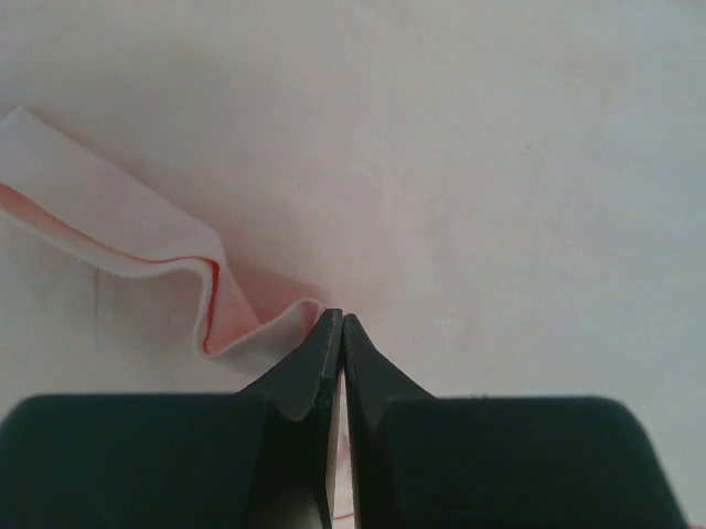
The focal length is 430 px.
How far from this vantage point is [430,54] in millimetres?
152

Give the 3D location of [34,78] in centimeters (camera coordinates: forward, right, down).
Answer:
(13.0, -9.5, -5.8)

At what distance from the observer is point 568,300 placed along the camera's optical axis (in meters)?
0.194

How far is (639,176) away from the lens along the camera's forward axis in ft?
0.603

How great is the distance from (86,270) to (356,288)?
97 millimetres

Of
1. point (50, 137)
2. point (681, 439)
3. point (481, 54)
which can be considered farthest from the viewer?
point (681, 439)

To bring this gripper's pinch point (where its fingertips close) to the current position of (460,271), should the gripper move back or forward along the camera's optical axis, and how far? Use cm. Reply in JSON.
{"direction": "forward", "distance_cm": 2.9}

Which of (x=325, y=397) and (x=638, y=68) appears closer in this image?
(x=325, y=397)

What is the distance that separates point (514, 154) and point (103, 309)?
0.541 ft

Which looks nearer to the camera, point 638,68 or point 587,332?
point 638,68

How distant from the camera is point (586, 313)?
199 millimetres

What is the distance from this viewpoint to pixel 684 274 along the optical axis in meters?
0.204

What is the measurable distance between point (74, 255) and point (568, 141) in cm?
18.9

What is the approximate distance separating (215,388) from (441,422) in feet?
0.503

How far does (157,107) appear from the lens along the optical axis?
5.49 inches

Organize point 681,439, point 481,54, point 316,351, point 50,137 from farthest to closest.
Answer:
point 681,439, point 481,54, point 50,137, point 316,351

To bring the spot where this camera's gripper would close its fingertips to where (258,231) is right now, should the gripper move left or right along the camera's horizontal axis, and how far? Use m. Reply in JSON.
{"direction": "left", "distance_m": 0.030}

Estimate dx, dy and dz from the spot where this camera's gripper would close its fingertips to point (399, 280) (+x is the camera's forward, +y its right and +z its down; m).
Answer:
(0.025, 0.024, -0.013)

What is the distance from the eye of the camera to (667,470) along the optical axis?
0.242m

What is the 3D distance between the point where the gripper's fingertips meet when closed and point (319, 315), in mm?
19

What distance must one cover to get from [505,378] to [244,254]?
131mm

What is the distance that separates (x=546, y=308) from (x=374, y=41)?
0.436ft

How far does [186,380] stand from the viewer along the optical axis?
167mm

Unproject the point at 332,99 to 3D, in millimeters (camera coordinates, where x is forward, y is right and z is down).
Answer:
(150, -4, -59)

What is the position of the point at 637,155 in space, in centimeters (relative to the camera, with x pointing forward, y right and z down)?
(18.1, 12.4, -4.8)

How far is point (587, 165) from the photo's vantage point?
17.7cm
